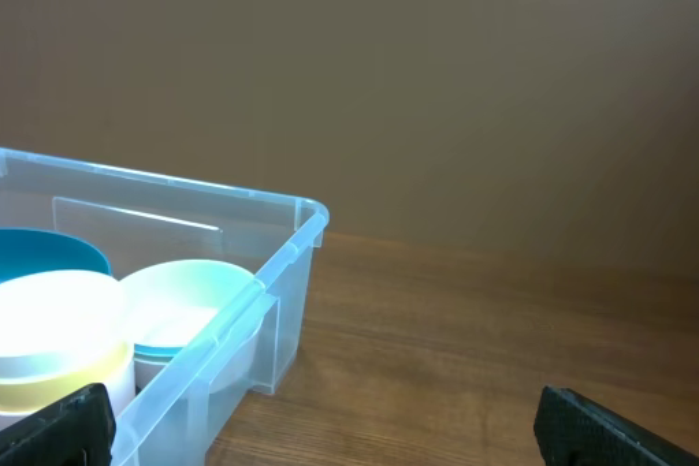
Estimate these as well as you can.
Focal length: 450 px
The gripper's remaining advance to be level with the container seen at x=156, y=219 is 12 in.
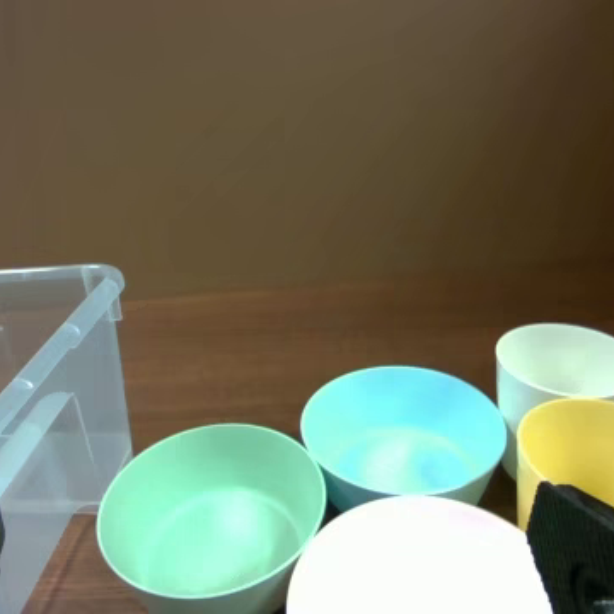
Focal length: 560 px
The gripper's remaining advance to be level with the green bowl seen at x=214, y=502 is 7 in.
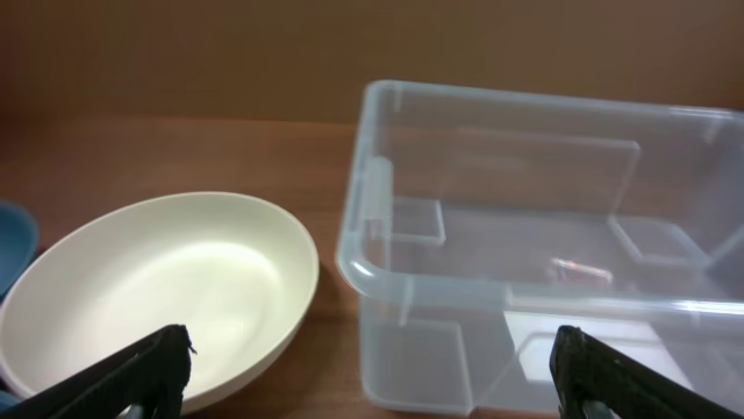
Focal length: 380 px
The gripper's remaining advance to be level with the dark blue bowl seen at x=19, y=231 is 8 in.
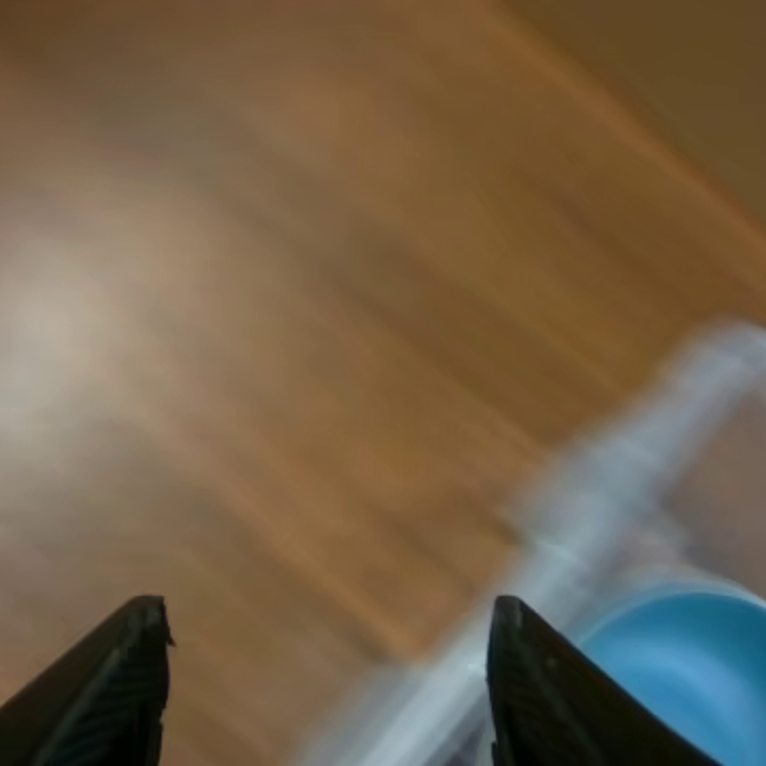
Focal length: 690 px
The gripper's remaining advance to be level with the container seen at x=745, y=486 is 11 in.
